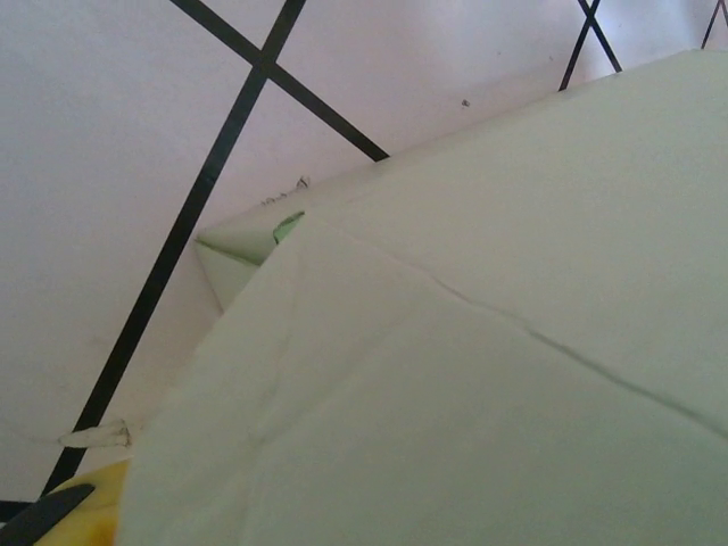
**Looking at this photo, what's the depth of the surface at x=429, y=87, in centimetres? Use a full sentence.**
From the viewpoint of this photo, the surface at x=429, y=87 is 12.7 centimetres away.

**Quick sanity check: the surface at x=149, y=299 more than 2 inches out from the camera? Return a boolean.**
True

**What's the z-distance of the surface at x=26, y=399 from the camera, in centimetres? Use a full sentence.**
Along the camera's viewing axis, the surface at x=26, y=399 is 8.0 centimetres out.

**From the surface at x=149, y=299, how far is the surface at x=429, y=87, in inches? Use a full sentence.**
The surface at x=149, y=299 and the surface at x=429, y=87 are 3.7 inches apart.

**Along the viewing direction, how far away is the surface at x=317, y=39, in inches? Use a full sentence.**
The surface at x=317, y=39 lies at roughly 4.1 inches from the camera.

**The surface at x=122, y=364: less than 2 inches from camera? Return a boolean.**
False

